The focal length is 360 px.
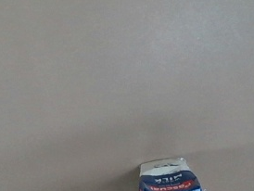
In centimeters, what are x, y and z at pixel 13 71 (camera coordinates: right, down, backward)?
(-18.3, -3.7, -58.8)

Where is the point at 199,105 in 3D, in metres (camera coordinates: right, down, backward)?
(0.116, 0.016, -0.574)

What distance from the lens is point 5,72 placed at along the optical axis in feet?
1.932

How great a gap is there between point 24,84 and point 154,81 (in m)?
0.210

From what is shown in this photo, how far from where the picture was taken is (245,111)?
570mm

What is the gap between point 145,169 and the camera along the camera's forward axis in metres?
0.527

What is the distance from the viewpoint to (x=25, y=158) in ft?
1.954

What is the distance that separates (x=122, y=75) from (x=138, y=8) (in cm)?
10.5

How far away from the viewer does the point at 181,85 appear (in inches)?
22.58

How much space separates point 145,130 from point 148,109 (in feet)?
0.109

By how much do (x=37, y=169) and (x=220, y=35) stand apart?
0.367 metres

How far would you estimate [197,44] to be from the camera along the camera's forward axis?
568mm

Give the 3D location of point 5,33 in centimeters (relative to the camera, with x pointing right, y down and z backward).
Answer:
(-19.2, -9.7, -58.5)

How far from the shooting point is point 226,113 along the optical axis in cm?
57.2

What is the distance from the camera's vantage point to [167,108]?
57.7 cm

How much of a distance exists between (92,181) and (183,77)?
22.7 centimetres

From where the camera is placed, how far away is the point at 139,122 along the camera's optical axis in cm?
58.1

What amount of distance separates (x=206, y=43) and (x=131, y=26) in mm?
120
